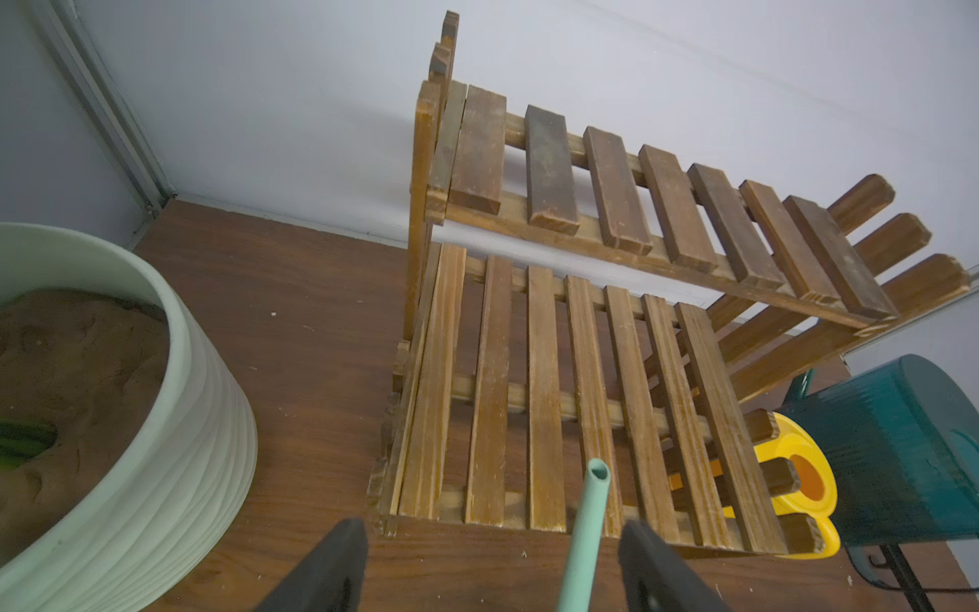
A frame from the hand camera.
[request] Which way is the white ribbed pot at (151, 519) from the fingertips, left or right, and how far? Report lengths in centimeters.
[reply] left 18.1
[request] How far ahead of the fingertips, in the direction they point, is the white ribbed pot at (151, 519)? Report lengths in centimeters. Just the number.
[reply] 5.8
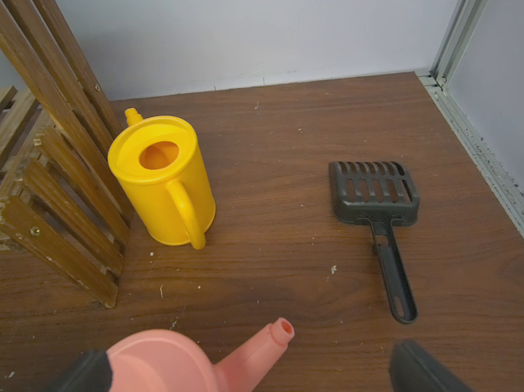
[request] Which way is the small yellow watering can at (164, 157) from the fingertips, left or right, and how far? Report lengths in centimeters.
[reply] left 8.8
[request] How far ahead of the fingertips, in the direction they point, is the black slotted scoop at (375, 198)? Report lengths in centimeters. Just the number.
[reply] 24.0
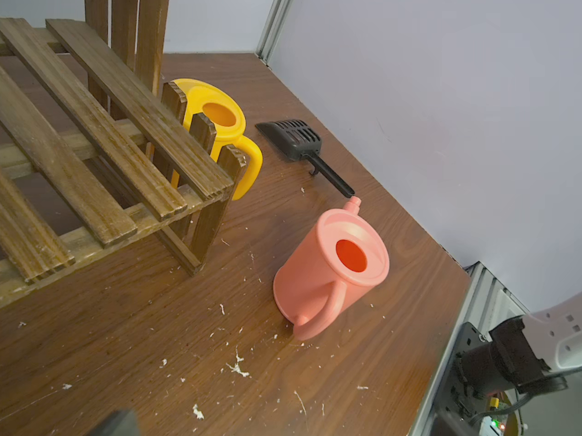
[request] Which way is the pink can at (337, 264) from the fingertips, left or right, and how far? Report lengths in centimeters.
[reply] right 5.8
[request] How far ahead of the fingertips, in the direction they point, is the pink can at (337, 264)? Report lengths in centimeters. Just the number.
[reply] 21.2
